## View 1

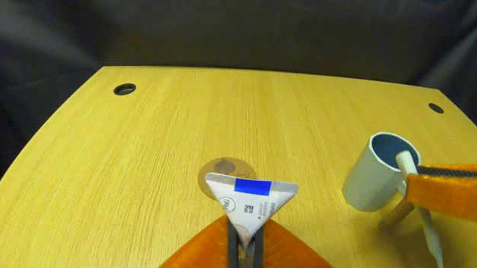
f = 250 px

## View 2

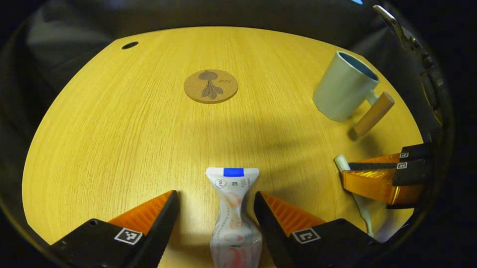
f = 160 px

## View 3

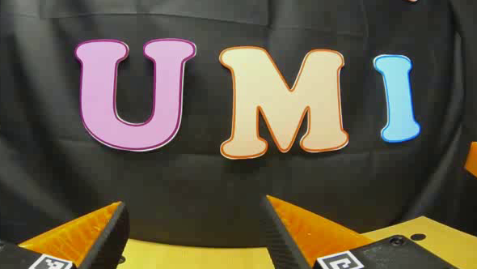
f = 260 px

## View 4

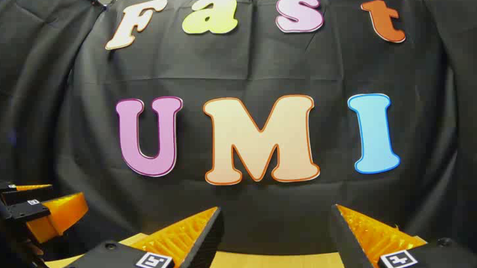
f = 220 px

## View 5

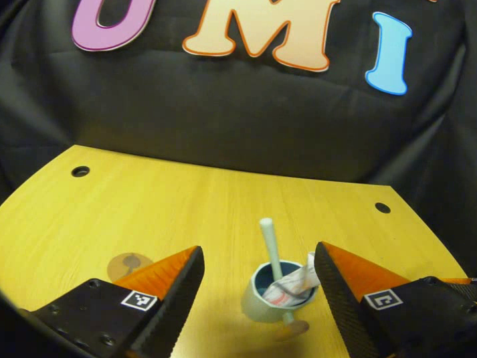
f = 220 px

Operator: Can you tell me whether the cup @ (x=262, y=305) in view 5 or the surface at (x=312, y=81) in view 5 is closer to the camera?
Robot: cup @ (x=262, y=305) in view 5
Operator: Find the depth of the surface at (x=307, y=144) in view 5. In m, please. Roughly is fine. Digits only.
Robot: 0.54
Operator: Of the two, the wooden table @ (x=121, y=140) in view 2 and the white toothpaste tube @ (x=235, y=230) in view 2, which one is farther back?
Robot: wooden table
